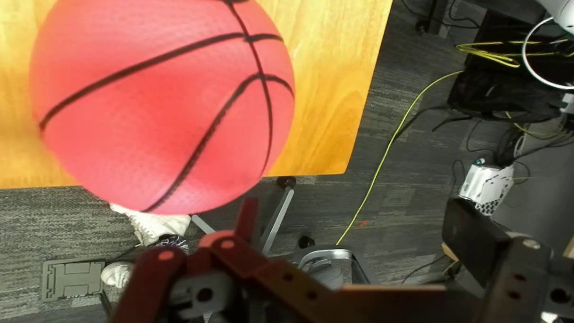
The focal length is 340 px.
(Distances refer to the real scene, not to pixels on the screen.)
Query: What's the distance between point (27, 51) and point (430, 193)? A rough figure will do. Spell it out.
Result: two hundred twenty-two centimetres
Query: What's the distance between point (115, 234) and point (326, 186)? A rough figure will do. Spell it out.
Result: ninety-three centimetres
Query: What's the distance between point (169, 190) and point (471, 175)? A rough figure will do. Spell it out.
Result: two hundred forty-nine centimetres
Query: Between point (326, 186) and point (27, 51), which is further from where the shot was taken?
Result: point (326, 186)
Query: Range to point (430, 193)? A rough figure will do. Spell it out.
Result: two hundred fourteen centimetres
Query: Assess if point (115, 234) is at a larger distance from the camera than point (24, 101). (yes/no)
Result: yes
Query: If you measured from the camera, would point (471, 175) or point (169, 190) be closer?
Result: point (169, 190)
